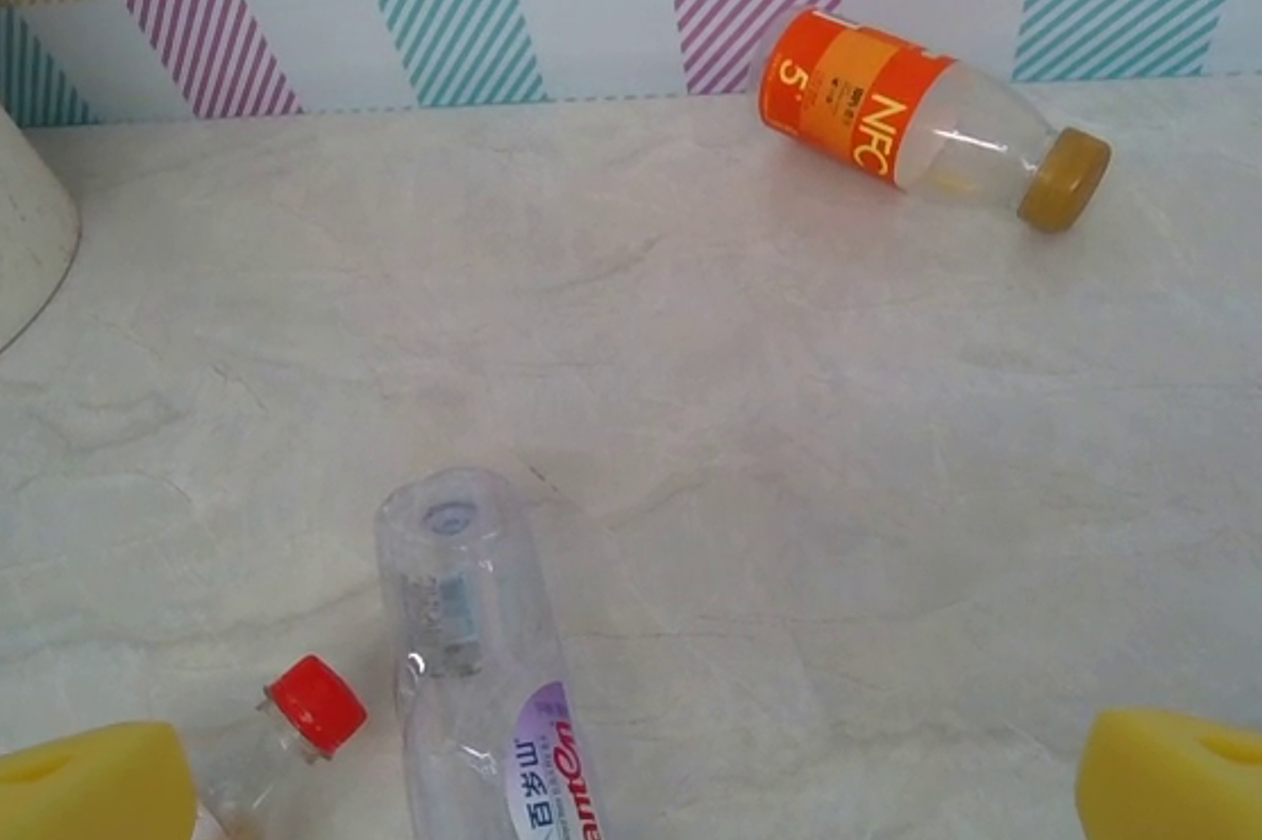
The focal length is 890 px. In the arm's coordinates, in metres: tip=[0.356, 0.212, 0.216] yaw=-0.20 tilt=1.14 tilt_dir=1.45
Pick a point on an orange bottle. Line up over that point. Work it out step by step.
Orange bottle: at (865, 105)
Where the gripper would land: below the picture
Offset right in the picture ≈ 0.083 m
Offset up in the picture ≈ 0.320 m
Picture right, in the arm's axes = (cos(yaw), sin(yaw)) = (cos(-0.20), sin(-0.20)) = (0.980, -0.199)
Picture up, in the arm's axes = (-sin(yaw), cos(yaw)) = (0.199, 0.980)
Move = offset right × picture right + offset up × picture up = 0.083 × (0.980, -0.199) + 0.320 × (0.199, 0.980) = (0.145, 0.297) m
Goal = tip + move = (0.356, 0.212) + (0.145, 0.297) = (0.501, 0.509) m
Length of the move = √(0.145² + 0.297²) = 0.331 m
Lined up to begin with (within 0.02 m)? 0.331 ≥ 0.02, so no
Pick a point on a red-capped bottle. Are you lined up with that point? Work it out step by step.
Red-capped bottle: at (275, 788)
Where the gripper would land: below the picture
Offset right in the picture ≈ -0.163 m
Offset up in the picture ≈ 0.064 m
Picture right, in the arm's axes = (cos(yaw), sin(yaw)) = (cos(-0.20), sin(-0.20)) = (0.980, -0.199)
Picture up, in the arm's axes = (-sin(yaw), cos(yaw)) = (0.199, 0.980)
Move = offset right × picture right + offset up × picture up = -0.163 × (0.980, -0.199) + 0.064 × (0.199, 0.980) = (-0.147, 0.095) m
Goal = tip + move = (0.356, 0.212) + (-0.147, 0.095) = (0.209, 0.307) m
Length of the move = √((-0.147)² + 0.095²) = 0.175 m
Lined up (within 0.02 m)? 0.175 ≥ 0.02, so no
